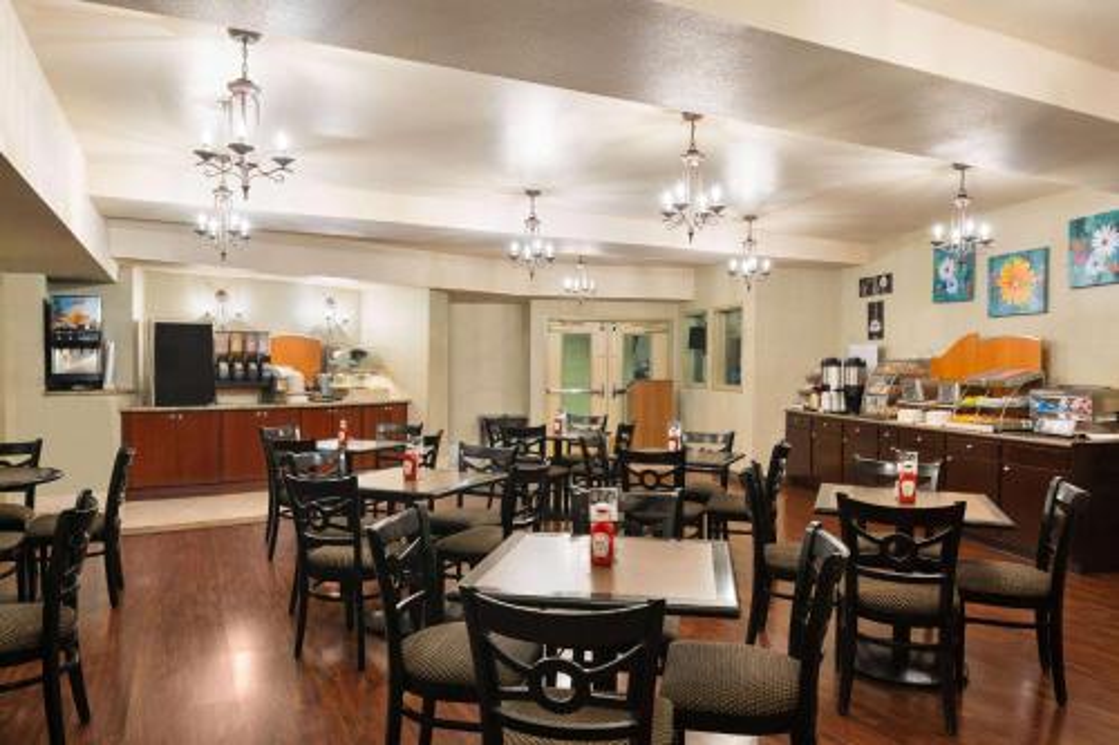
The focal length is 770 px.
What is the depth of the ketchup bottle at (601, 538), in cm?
272.3
